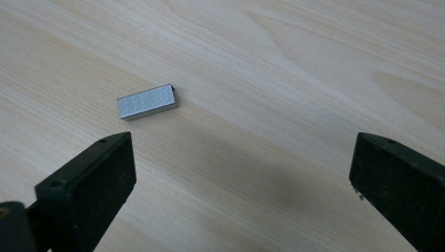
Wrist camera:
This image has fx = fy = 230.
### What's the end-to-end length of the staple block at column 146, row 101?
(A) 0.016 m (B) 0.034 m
(B) 0.034 m

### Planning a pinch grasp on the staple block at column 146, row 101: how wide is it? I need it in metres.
0.015 m.

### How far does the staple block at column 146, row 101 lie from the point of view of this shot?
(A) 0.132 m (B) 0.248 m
(A) 0.132 m

